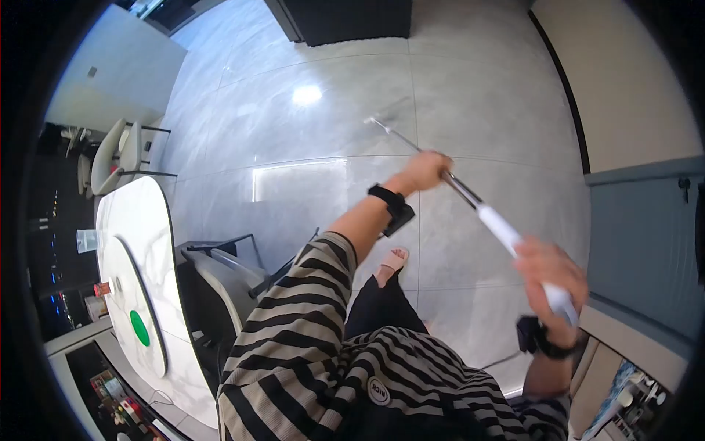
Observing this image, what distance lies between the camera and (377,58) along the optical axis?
3.649 ft

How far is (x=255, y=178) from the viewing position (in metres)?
1.24

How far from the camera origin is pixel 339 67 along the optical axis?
114.3 centimetres

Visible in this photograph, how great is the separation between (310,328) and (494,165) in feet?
4.37

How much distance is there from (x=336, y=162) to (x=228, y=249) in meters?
0.88

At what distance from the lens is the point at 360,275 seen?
1249mm

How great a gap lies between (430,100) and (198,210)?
1713 millimetres

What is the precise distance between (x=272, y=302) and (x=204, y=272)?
0.53 metres

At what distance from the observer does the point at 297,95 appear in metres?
1.18

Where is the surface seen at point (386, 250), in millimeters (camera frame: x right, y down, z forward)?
(92, 86, 1204)

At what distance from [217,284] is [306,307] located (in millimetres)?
511

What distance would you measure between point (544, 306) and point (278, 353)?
0.25 m

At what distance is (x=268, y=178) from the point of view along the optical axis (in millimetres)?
1236

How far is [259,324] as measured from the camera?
196mm

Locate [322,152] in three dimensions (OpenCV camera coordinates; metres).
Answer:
(-0.261, -0.456, 1.186)

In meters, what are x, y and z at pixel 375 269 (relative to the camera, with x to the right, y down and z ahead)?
(0.035, 0.188, 1.204)

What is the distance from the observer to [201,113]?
1.21 m

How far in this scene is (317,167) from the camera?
119.8 cm
